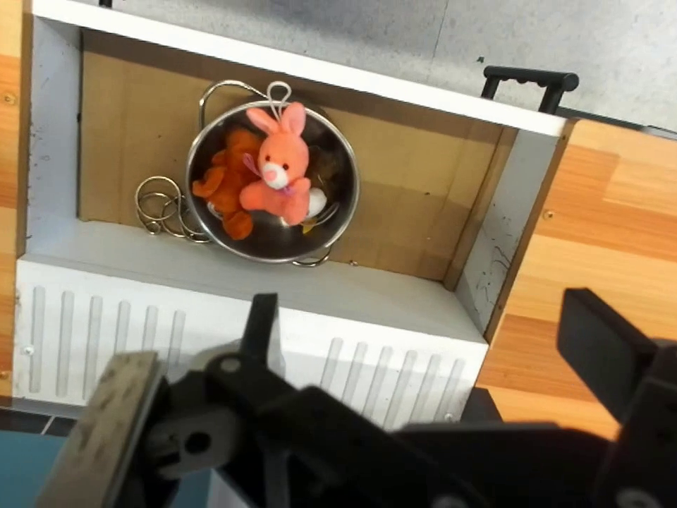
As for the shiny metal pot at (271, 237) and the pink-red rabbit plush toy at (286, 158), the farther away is the shiny metal pot.
